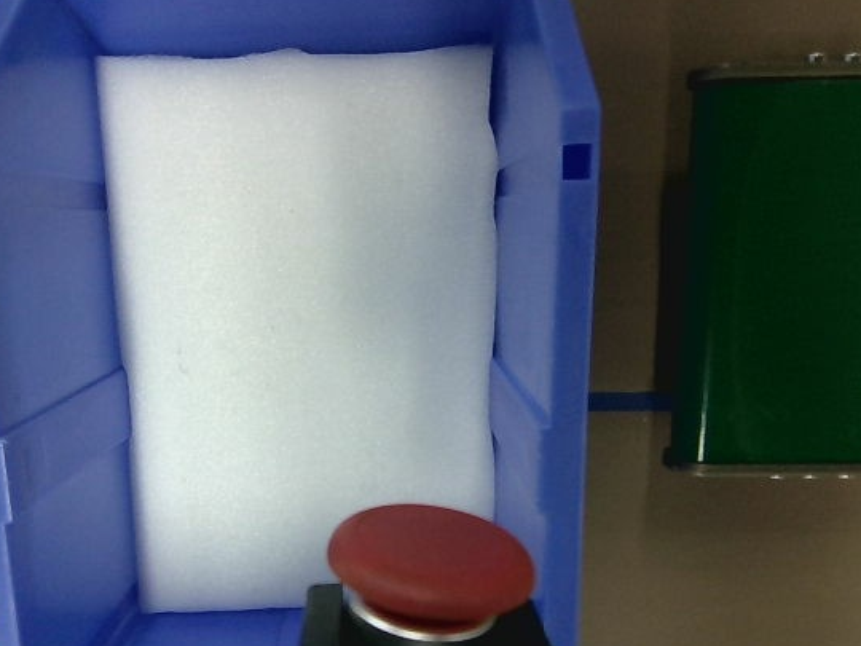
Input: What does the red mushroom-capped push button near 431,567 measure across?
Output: 3.6 centimetres
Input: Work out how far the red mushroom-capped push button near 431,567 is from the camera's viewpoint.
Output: 12.4 centimetres
